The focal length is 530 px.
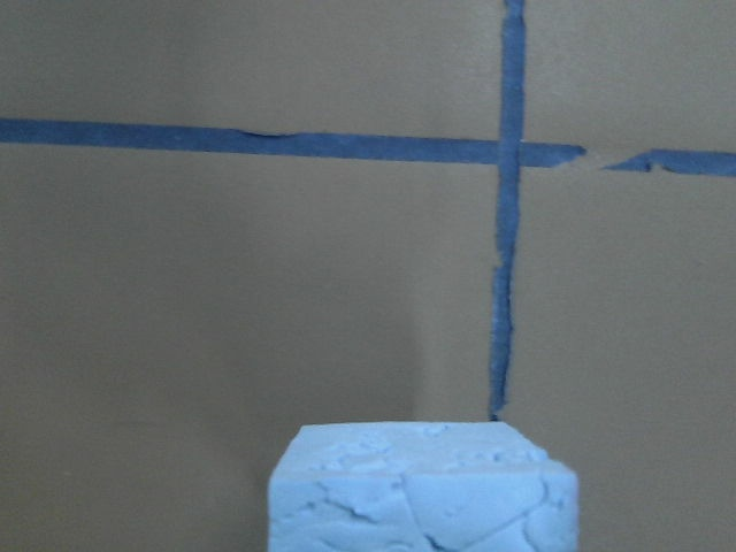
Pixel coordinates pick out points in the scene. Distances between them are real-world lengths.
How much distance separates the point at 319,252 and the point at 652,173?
0.142 m

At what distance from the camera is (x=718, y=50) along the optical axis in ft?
0.741

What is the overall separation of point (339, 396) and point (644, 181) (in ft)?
0.504

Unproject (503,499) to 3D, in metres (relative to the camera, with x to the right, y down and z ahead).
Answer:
(0.029, 0.047, 0.114)

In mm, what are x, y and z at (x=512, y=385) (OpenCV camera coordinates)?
(58, 43, 216)

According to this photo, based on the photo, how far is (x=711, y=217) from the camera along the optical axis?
0.222 metres

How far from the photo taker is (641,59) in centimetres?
22.4

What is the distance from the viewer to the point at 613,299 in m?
0.219

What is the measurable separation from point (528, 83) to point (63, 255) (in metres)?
0.201

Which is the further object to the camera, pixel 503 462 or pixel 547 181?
pixel 547 181

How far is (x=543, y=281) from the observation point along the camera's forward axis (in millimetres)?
218

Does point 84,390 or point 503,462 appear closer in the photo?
point 503,462

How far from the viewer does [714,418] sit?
0.219 metres

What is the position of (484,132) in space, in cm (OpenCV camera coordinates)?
(4.8, -6.0, 22.0)

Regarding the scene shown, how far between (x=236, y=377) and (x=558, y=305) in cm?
13.3

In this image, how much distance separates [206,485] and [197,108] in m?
0.150

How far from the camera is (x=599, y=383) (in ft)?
0.713

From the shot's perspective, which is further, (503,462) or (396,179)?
(396,179)

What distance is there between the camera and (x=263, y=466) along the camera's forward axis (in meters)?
0.211

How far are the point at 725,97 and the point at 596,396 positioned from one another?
138mm

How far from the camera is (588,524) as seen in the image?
0.703 ft
